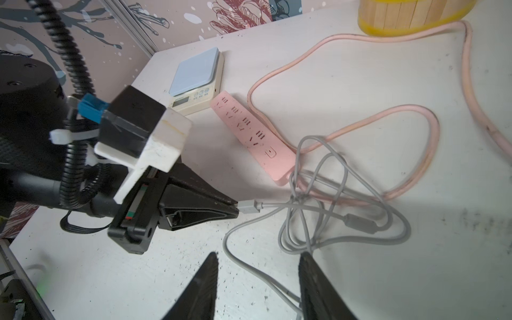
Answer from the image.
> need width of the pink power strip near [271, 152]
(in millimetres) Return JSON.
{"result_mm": 42}
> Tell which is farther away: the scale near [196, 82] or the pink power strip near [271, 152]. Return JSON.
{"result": "scale"}
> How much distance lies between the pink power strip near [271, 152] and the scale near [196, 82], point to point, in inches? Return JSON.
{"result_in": 11.0}
